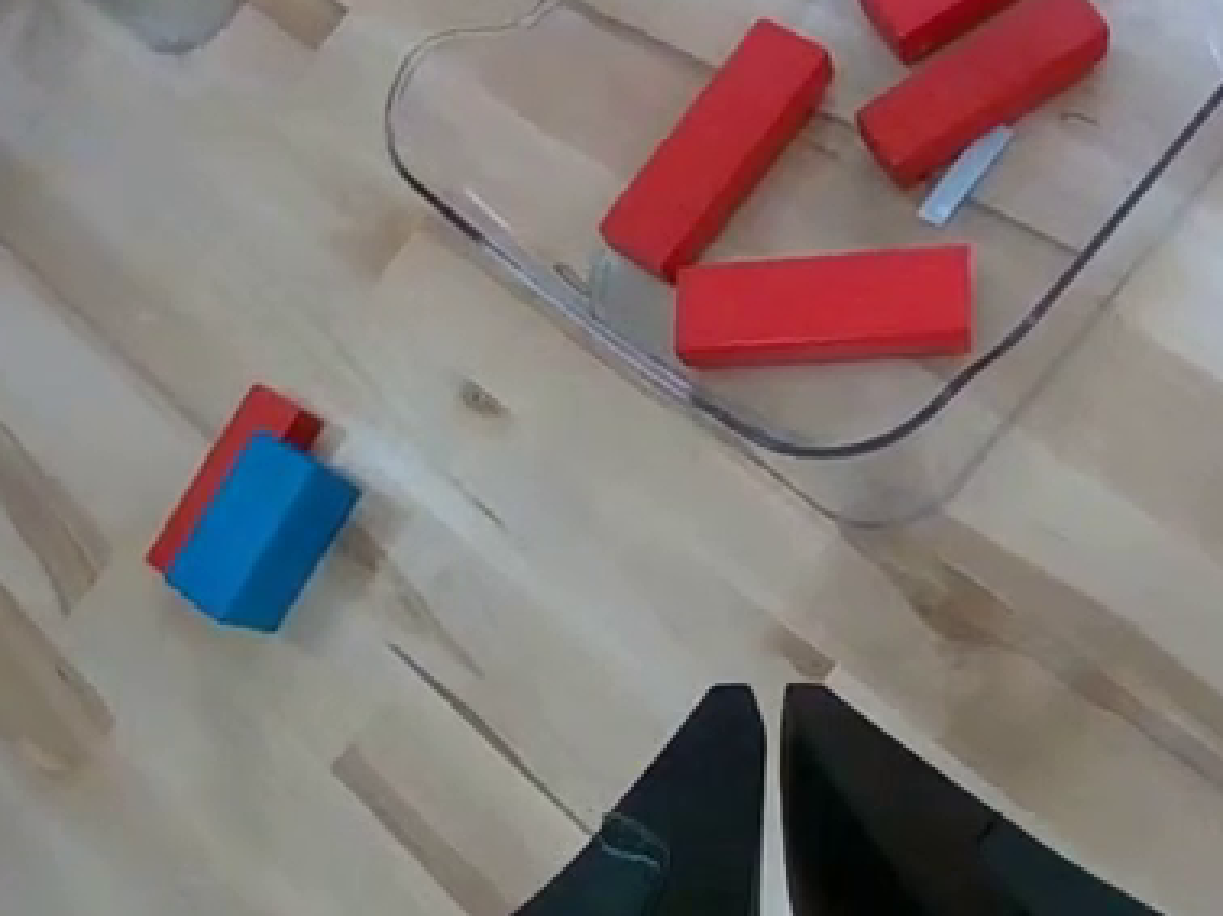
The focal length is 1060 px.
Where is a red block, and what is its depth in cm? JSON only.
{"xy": [752, 108], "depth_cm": 34.0}
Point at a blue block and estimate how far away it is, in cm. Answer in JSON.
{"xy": [279, 513], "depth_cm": 34.3}
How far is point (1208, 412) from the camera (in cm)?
29.9
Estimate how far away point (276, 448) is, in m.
0.35
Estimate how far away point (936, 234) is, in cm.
33.1
